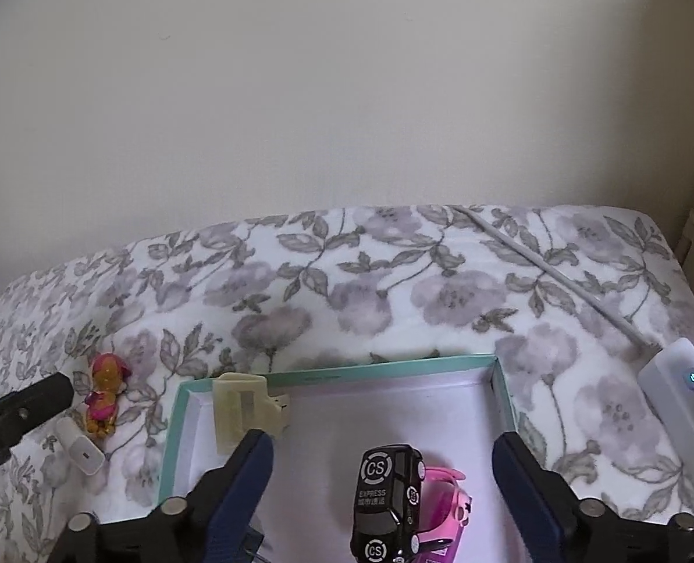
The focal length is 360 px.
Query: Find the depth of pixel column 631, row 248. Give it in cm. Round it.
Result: about 28 centimetres
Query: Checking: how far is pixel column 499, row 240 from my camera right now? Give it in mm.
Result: about 317 millimetres
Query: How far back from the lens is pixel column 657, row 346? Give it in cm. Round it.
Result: about 21 centimetres
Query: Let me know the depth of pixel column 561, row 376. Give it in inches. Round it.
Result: about 8 inches
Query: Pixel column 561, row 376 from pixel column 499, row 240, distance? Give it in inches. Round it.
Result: about 6 inches
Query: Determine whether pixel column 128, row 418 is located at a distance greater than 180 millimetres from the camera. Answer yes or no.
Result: yes
